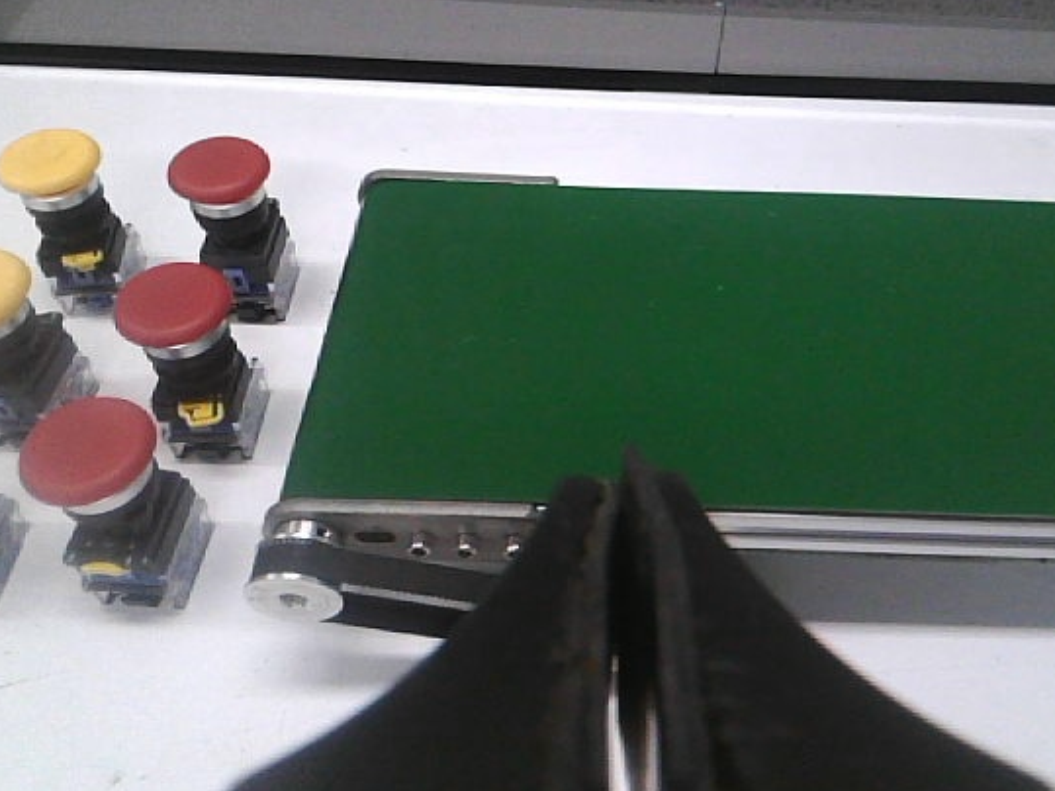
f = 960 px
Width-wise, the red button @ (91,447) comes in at 4 cm.
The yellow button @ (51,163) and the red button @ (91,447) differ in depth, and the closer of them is the red button.
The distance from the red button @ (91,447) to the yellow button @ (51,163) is 14 cm.
